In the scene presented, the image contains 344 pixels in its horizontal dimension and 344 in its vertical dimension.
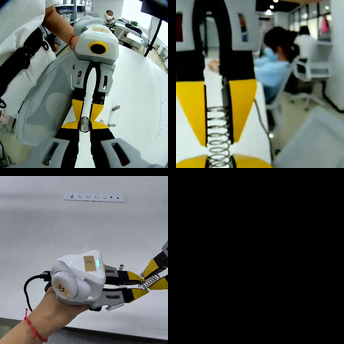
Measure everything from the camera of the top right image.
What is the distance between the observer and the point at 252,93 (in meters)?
0.115

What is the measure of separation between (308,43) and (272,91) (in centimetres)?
158.1

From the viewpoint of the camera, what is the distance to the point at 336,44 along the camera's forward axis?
226.6cm

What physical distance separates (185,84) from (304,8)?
19.310ft

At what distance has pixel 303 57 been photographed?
2258mm

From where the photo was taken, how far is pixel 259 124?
484 mm

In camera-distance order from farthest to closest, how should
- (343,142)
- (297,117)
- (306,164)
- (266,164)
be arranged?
1. (297,117)
2. (306,164)
3. (343,142)
4. (266,164)

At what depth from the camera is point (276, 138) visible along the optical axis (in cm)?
160.9

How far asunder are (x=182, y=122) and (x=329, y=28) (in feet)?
9.386

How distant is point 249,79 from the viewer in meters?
0.115

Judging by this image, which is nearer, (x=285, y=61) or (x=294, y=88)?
(x=285, y=61)

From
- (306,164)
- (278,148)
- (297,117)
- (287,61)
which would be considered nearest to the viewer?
(306,164)

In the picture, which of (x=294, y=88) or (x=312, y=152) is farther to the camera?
(x=294, y=88)

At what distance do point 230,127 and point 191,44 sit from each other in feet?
0.214

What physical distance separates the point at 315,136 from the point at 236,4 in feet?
0.830

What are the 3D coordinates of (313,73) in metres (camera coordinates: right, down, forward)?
(0.777, -0.137, 2.196)

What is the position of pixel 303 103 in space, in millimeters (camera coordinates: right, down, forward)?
(718, 319, 2544)

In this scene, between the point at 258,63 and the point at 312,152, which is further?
the point at 258,63

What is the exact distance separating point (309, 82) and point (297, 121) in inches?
31.88

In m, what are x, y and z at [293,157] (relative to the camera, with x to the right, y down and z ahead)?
(0.074, 0.144, 0.295)

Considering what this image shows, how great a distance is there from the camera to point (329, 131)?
0.249 metres

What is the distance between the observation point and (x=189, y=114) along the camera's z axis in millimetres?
96

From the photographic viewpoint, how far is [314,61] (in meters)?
2.198
